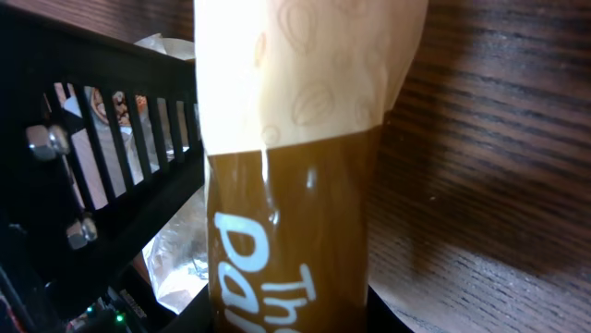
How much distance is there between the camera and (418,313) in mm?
108

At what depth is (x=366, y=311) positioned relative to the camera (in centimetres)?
6.2

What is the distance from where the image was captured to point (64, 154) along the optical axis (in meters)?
0.065

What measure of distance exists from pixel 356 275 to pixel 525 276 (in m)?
0.054

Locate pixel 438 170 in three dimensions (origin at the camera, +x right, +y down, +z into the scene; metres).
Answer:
(0.043, 0.002, 0.088)

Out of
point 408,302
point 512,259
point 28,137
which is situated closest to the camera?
point 28,137

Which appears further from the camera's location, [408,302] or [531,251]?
[408,302]

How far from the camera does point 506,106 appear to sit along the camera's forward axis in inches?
2.85

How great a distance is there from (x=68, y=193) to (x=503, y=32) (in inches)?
4.16

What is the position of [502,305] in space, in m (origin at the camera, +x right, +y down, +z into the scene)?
(0.063, 0.042, 0.089)

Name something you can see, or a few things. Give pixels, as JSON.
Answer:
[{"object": "brown-and-cream wrapper", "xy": [295, 185]}]

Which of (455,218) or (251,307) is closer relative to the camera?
(251,307)

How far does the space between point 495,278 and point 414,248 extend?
2.4 cm

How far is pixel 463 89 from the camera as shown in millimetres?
77

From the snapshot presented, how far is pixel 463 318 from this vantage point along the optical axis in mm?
98

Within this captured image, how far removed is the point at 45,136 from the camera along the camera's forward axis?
6.2 cm

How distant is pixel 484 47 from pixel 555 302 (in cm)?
7.0

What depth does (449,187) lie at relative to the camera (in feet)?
0.287
